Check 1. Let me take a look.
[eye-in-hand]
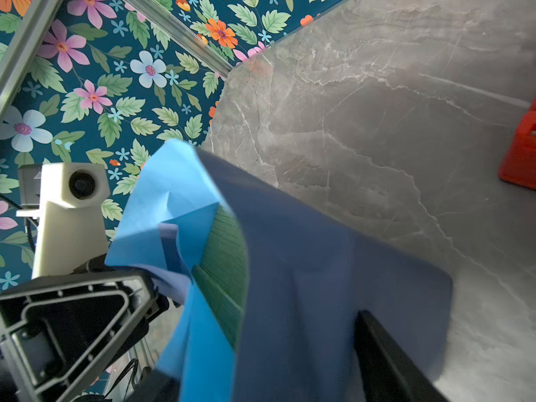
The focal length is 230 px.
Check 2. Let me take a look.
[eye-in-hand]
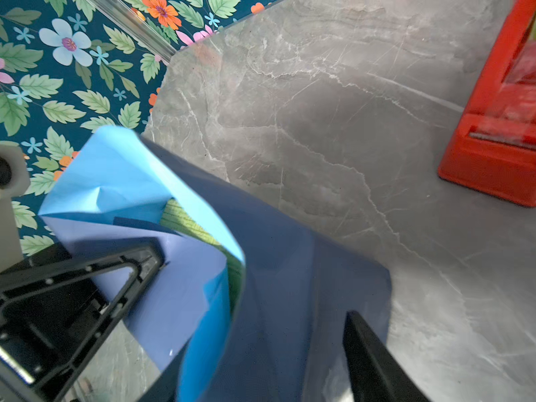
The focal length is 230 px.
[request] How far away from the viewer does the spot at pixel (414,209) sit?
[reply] 183 mm.
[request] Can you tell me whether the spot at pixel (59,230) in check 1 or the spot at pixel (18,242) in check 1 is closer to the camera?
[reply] The spot at pixel (59,230) in check 1.
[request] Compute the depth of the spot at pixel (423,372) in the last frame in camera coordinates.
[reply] 156 mm.
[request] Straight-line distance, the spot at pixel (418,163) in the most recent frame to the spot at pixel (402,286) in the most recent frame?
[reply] 100 mm.
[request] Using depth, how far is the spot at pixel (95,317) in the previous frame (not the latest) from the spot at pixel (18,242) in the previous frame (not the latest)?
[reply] 608 mm.
